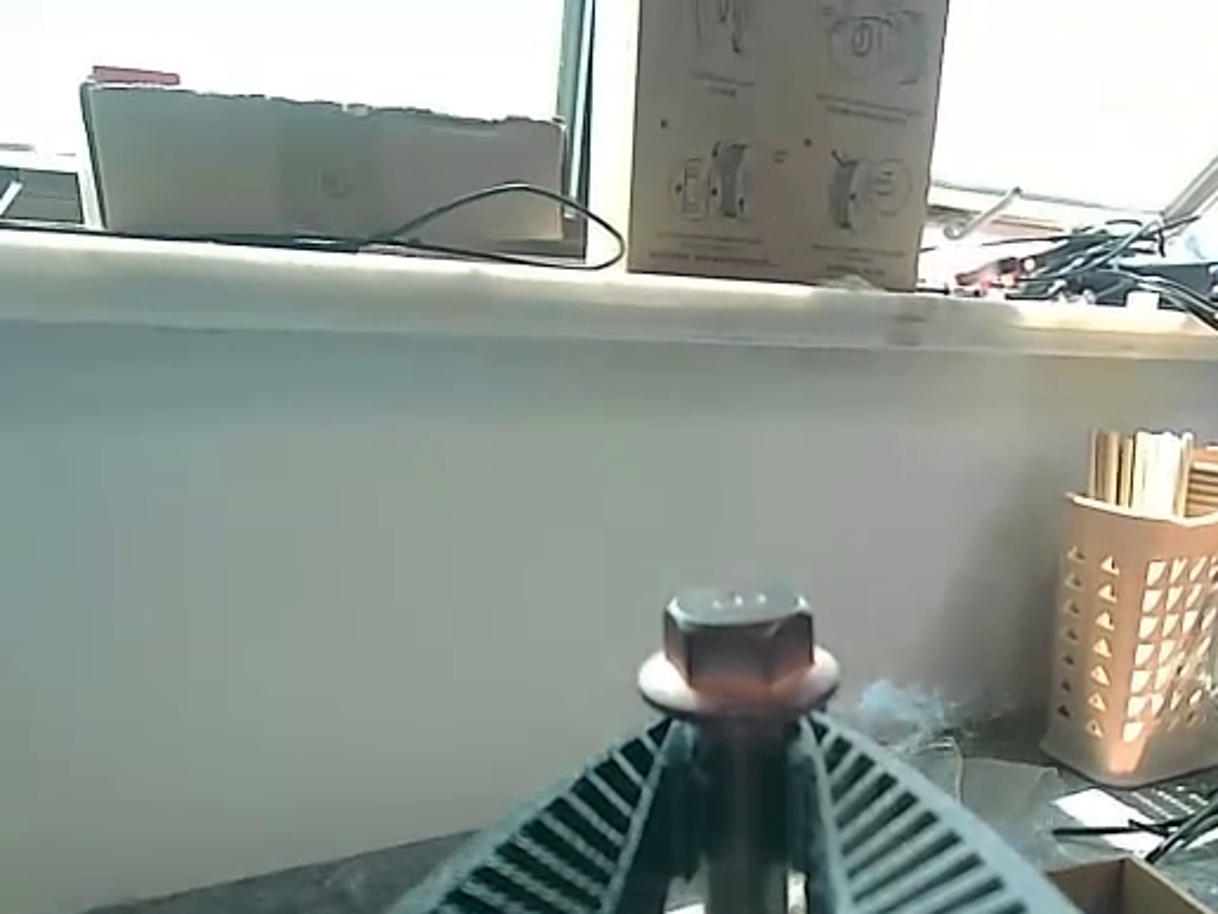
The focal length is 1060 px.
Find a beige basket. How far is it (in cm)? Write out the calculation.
Location: (1150, 627)
Edges: (1163, 778), (1187, 517)
Span in pixels = √((1187 − 1163)² + (778 − 517)²) = 262 px
Real span ≈ 16.5 cm
Depth = focal length × real span / span in pixels = 1060 × 16.5 / 262 = 66.8 cm
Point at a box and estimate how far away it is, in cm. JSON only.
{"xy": [763, 131], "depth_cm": 60.0}
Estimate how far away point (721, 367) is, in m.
0.563
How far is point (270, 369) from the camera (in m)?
0.449
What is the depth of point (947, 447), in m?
0.660
